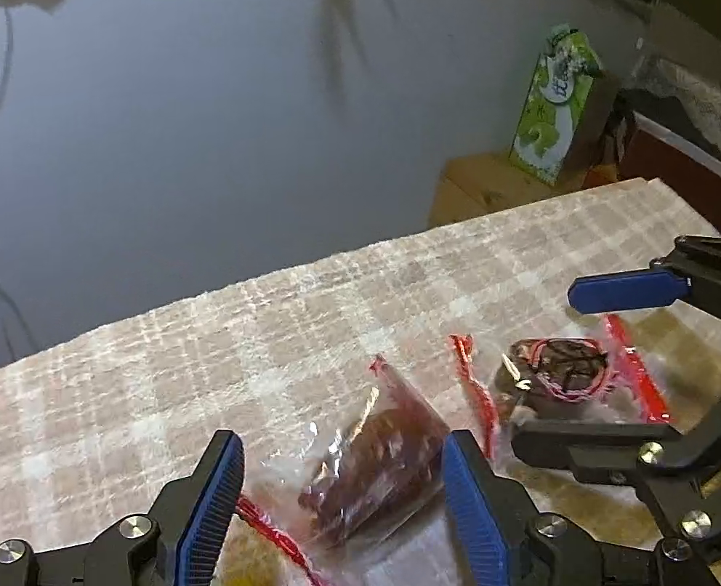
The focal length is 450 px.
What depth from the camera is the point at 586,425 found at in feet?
0.391

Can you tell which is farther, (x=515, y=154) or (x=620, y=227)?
(x=515, y=154)

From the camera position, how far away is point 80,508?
11.9 centimetres

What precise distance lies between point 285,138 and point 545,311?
19.45 inches

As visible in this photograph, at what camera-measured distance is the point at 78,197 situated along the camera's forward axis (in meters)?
0.479

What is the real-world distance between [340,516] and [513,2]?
812mm

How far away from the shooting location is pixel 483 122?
788 millimetres

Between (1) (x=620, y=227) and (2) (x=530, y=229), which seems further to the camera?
(1) (x=620, y=227)

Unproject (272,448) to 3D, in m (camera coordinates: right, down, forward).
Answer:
(-0.031, 0.054, 0.149)

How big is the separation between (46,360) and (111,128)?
1.333 feet

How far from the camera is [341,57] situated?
22.10 inches

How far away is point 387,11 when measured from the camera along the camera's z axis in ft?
1.784

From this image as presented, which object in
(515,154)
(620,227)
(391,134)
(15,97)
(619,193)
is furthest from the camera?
(515,154)

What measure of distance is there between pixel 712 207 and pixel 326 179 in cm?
73.6

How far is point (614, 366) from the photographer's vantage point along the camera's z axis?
0.167 metres

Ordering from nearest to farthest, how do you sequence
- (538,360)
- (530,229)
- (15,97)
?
(538,360) → (530,229) → (15,97)

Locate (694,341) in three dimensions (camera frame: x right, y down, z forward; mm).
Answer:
(203, 25, 214)

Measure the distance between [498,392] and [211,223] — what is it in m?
0.557

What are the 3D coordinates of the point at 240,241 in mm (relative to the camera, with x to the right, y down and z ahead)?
(-185, -82, 677)

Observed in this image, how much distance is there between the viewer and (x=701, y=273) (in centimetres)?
15.2

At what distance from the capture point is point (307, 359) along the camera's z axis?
17.8cm

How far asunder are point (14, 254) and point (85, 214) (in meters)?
0.117
